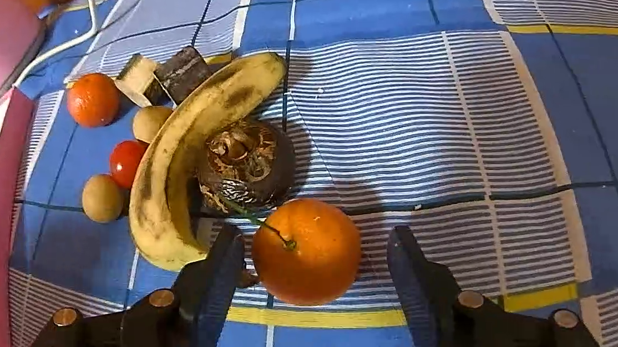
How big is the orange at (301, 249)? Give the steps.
Physical size ≈ 3.8 cm
Endpoints: (264, 221), (351, 286)
Size in pixels = √((351 - 264)² + (286 - 221)²) = 109 px
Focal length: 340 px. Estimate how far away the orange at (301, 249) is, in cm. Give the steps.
Depth = focal length · physical size / size in pixels = 340 · 3.8 / 109 = 11.9 cm
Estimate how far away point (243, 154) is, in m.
0.145
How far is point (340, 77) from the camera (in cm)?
18.5
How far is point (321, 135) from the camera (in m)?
0.168
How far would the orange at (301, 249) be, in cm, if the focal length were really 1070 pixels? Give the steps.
Depth = focal length · physical size / size in pixels = 1070 · 3.8 / 109 = 37.3 cm
